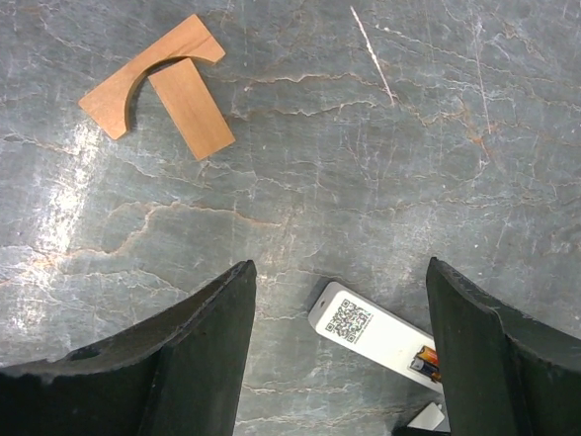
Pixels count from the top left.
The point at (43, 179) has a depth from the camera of 25.1 centimetres.
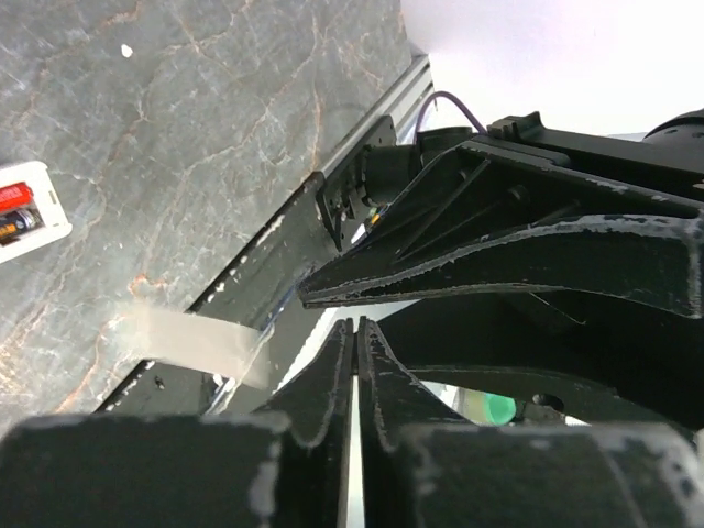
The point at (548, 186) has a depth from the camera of 13.3 centimetres.
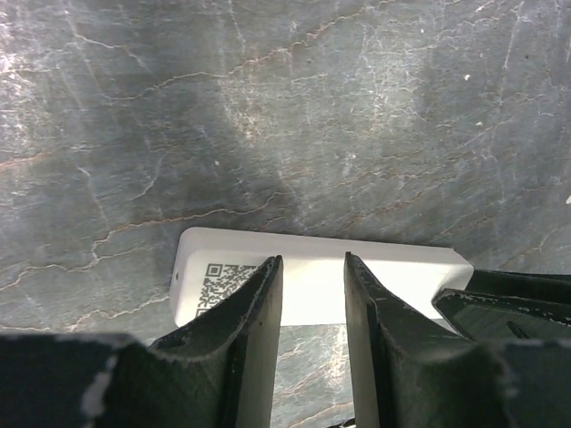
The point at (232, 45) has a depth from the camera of 13.1 centimetres.
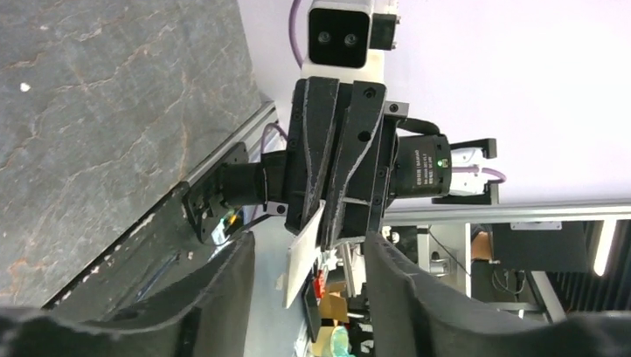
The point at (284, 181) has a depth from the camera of 26.4 centimetres.
